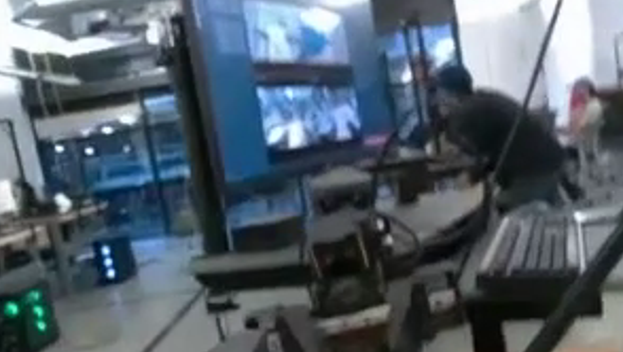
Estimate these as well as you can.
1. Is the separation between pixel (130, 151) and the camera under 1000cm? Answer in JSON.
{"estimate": true}
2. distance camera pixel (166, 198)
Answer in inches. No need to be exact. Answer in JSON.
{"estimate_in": 235}
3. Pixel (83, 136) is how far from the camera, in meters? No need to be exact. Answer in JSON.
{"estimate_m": 5.93}
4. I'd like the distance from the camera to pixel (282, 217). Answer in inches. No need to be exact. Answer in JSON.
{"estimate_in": 51}
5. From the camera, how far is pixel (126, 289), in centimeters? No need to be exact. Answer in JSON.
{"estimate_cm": 588}
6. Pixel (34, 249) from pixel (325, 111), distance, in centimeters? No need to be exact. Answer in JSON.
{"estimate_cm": 460}
